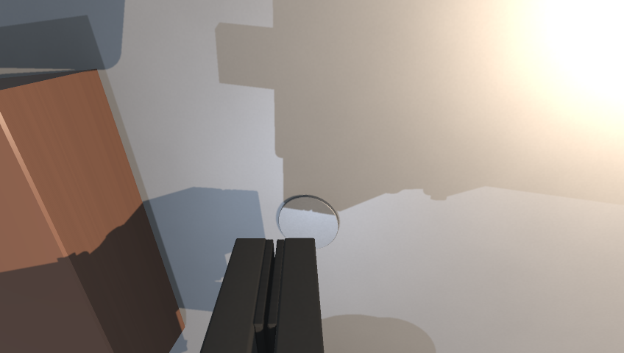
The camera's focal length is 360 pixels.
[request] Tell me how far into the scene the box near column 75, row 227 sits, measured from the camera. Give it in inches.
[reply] 4.5
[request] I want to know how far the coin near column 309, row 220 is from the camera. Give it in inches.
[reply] 5.3
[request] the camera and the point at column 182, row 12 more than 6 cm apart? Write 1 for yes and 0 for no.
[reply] 1
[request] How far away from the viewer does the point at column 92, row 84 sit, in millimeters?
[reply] 123
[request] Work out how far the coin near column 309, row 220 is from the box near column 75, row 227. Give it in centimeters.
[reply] 7.7
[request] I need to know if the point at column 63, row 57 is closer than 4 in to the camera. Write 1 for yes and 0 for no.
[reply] 0
